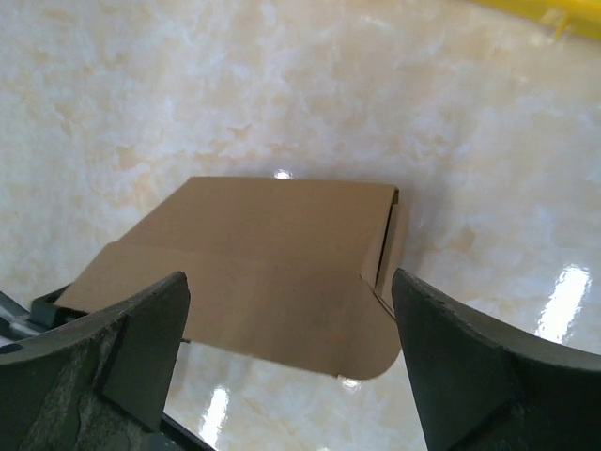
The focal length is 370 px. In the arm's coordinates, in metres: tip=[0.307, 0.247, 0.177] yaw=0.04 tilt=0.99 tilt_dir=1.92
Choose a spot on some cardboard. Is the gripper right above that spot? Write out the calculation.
Cardboard: pixel (288, 262)
Where the gripper would land: (325, 272)
Gap right in the image ≈ -0.023 m
Gap up in the image ≈ 0.004 m
Image right, in the arm's axes = (cos(yaw), sin(yaw)) = (cos(0.04), sin(0.04)) = (0.999, 0.040)
Image up, in the arm's axes = (-sin(yaw), cos(yaw)) = (-0.040, 0.999)
Move = gap right × image right + gap up × image up = -0.023 × (0.999, 0.040) + 0.004 × (-0.040, 0.999) = (-0.023, 0.003) m
Target = tip + move = (0.307, 0.247) + (-0.023, 0.003) = (0.284, 0.250) m
Length of the move = √((-0.023)² + 0.003²) = 0.023 m
Lined up (within 0.02 m)? 0.023 ≥ 0.02, so no
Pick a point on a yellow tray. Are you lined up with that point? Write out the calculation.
Yellow tray: pixel (575, 16)
Where the gripper would land: (325, 272)
Gap right in the image ≈ 0.124 m
Gap up in the image ≈ 0.142 m
Image right, in the arm's axes = (cos(yaw), sin(yaw)) = (cos(0.04), sin(0.04)) = (0.999, 0.040)
Image up, in the arm's axes = (-sin(yaw), cos(yaw)) = (-0.040, 0.999)
Move = gap right × image right + gap up × image up = 0.124 × (0.999, 0.040) + 0.142 × (-0.040, 0.999) = (0.118, 0.147) m
Target = tip + move = (0.307, 0.247) + (0.118, 0.147) = (0.425, 0.394) m
Length of the move = √(0.118² + 0.147²) = 0.189 m
Lined up (within 0.02 m)? 0.189 ≥ 0.02, so no
